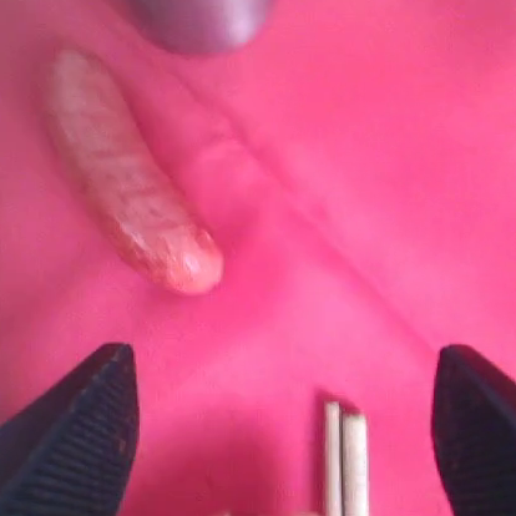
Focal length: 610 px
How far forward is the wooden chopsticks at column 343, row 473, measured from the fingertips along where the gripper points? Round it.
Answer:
For the fingertips to be even with the wooden chopsticks at column 343, row 473, the arm must advance 4cm.
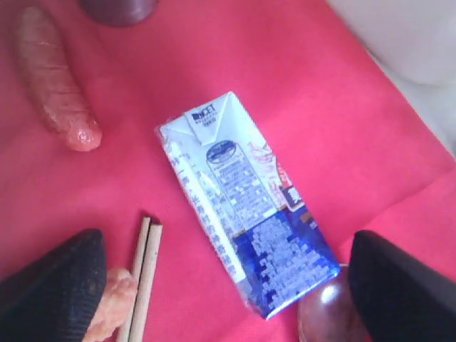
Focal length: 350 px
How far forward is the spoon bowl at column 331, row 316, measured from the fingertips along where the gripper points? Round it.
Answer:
For the fingertips to be even with the spoon bowl at column 331, row 316, the arm must advance 5cm.
